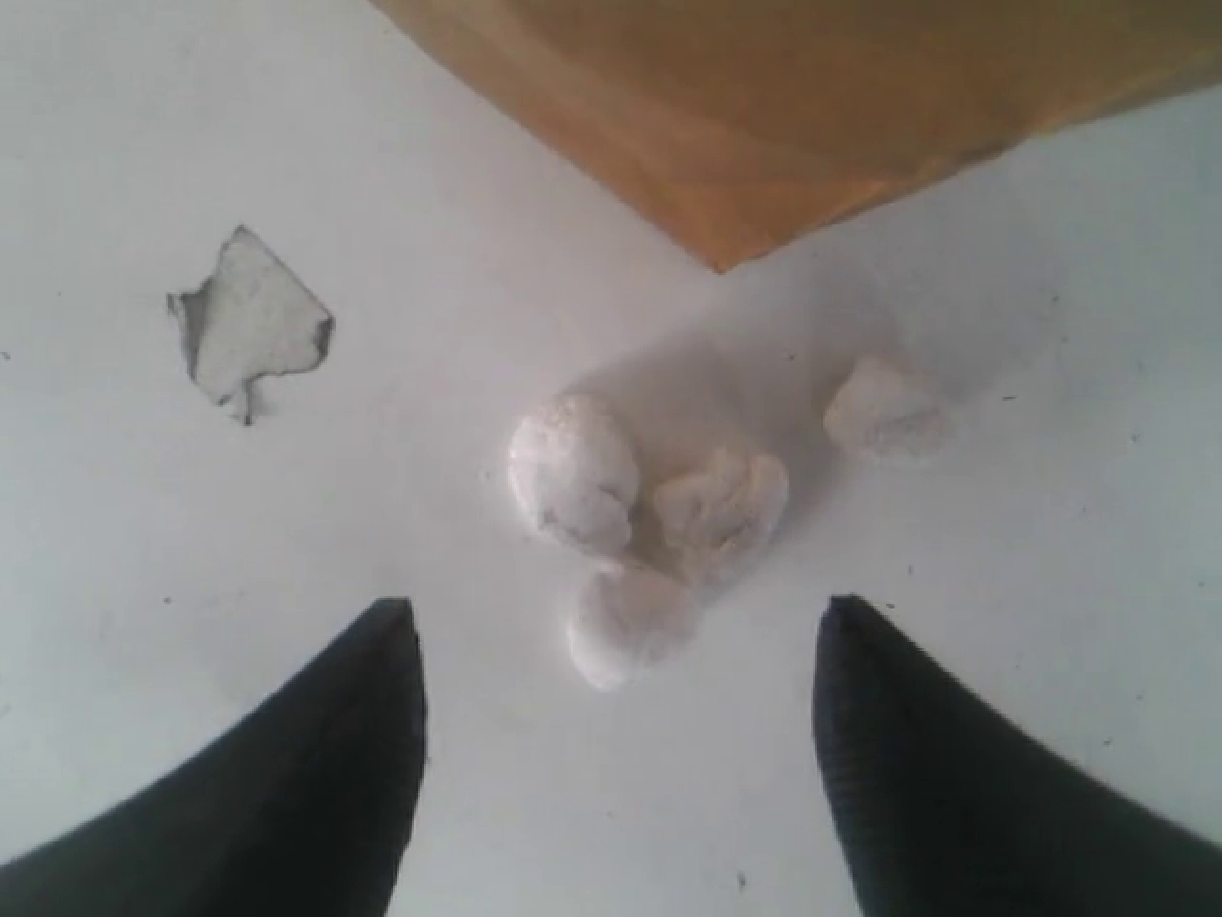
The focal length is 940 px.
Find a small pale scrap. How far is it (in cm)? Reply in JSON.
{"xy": [252, 325], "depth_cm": 13.6}
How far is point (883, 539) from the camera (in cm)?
16.3
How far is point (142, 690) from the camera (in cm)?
13.3
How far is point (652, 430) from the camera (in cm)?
15.1
